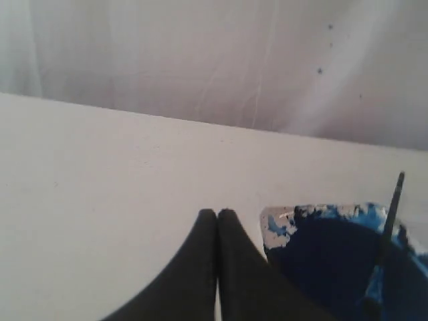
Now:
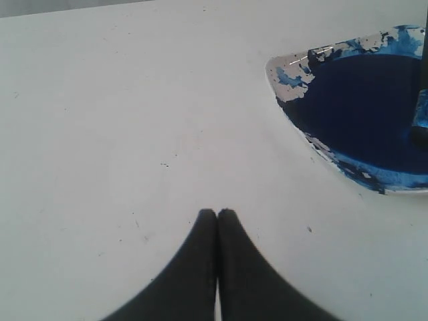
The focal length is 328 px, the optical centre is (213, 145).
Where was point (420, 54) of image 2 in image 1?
[381, 230]
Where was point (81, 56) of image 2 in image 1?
[116, 159]
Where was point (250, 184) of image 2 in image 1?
hidden
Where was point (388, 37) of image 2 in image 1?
[359, 210]
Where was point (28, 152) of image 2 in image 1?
[59, 242]
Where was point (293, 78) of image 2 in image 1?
[280, 227]
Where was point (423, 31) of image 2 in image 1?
[386, 213]
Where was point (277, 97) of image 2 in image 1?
[264, 244]
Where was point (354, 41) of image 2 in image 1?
[332, 206]
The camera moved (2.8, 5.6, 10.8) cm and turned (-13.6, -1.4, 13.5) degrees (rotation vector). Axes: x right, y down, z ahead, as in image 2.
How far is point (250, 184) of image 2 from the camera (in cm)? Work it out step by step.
Match in image 1: hidden, so can't triangulate
Estimated depth ≈ 29.3 cm
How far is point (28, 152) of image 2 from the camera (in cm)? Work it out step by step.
Match in image 1: (59, 242)
Lens distortion: small
Corrected for the turn = (59, 242) rotated by (13.6, 1.4, -13.5) degrees = (92, 191)
Parallax in x = 92 - 28 = 64 px
Pixels from centre = 92 - 213 = -121 px
Depth = (focal length · move right - pixels from centre · move ahead) / parallax = (328 · 2.8 - (-121) · 10.8) / 64 = (918.4 - (-1306.8)) / 64 = 2225.2 / 64 = 34.8 cm
